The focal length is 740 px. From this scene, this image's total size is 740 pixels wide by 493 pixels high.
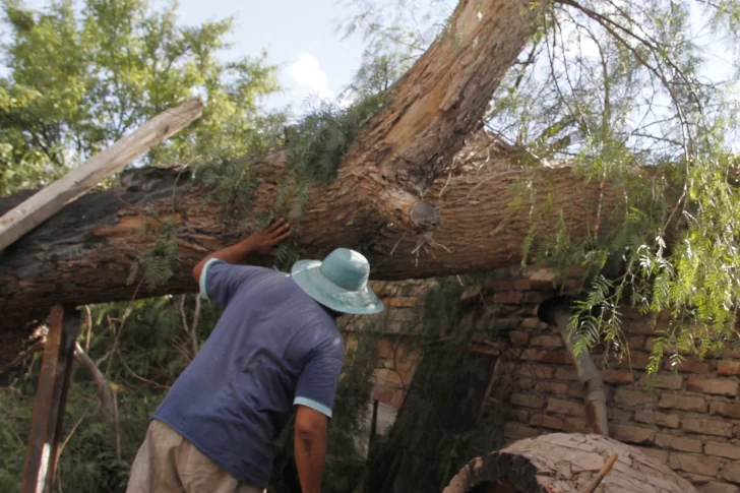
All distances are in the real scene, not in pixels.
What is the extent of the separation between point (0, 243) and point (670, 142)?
377 cm

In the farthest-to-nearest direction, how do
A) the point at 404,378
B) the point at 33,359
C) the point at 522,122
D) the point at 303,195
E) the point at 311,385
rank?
the point at 33,359, the point at 404,378, the point at 522,122, the point at 303,195, the point at 311,385

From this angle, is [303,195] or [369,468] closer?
[303,195]

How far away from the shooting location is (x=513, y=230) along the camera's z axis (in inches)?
159

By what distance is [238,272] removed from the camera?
10.9ft

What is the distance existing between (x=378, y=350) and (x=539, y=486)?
2981mm

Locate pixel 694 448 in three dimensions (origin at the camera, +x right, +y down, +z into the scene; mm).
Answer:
(1875, 1168, 4250)

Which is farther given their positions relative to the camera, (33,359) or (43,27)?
(43,27)

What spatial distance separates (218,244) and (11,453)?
3090 mm

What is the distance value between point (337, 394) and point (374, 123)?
2.57 metres

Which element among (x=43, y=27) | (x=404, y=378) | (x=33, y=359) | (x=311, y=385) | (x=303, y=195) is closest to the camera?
(x=311, y=385)

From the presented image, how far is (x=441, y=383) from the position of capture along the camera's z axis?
18.1 ft

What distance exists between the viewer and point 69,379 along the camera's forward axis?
474cm

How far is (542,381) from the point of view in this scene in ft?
16.9

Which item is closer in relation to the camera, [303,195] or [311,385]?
[311,385]

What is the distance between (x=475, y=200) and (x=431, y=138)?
51cm

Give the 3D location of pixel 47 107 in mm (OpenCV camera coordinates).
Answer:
(-5220, -2252, 11906)

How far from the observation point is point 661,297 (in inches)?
120

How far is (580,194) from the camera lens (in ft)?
13.0

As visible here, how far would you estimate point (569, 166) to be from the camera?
4062 mm

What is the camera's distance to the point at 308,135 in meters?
4.02

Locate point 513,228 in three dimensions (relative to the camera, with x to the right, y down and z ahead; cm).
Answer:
(79, -10, 404)

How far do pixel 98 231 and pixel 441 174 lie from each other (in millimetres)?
1997
